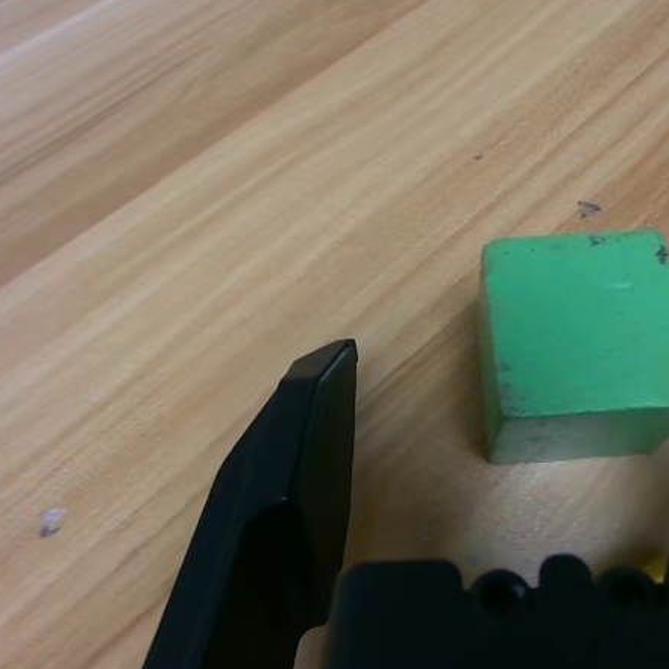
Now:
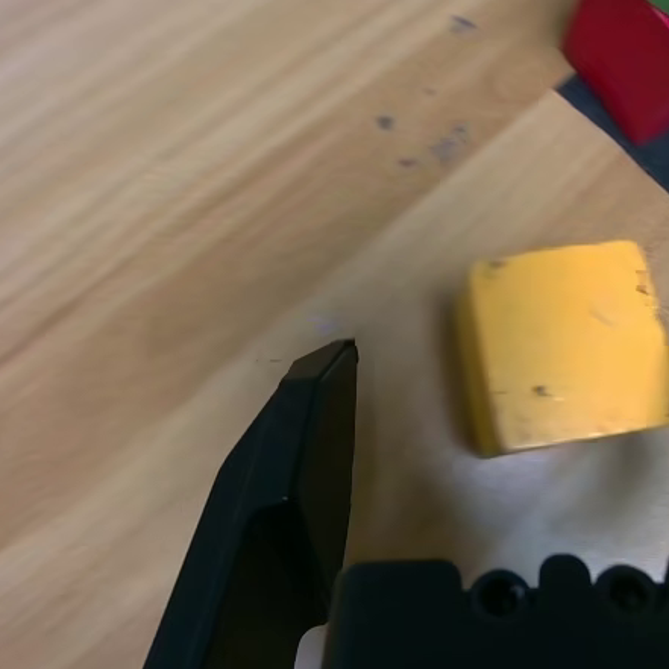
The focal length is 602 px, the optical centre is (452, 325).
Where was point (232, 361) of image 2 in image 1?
hidden
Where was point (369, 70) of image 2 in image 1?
hidden
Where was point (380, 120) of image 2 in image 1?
hidden
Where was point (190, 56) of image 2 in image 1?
[318, 262]
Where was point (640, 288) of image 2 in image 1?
moved
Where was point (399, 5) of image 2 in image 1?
[523, 194]
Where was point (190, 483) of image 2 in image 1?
out of view
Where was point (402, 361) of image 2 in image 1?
hidden
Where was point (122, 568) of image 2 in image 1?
out of view
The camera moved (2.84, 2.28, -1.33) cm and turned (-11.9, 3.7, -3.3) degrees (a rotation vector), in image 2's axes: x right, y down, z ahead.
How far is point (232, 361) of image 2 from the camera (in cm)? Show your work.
In image 1: hidden, so can't triangulate
Depth ≈ 14.7 cm
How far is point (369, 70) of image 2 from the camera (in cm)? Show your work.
In image 1: hidden, so can't triangulate
Depth ≈ 17.0 cm
